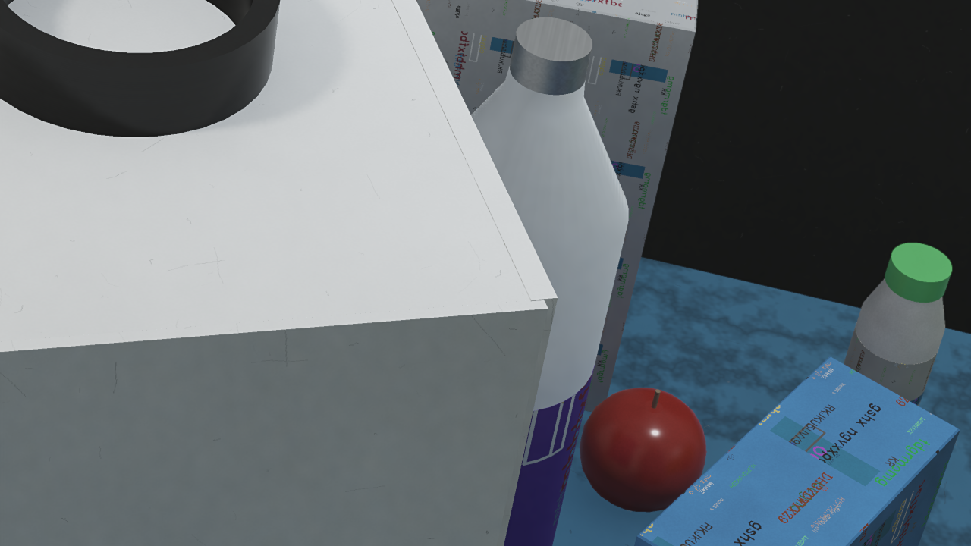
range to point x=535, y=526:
1114 mm.
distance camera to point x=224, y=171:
726 mm.
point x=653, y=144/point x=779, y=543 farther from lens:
Point x=653, y=144.
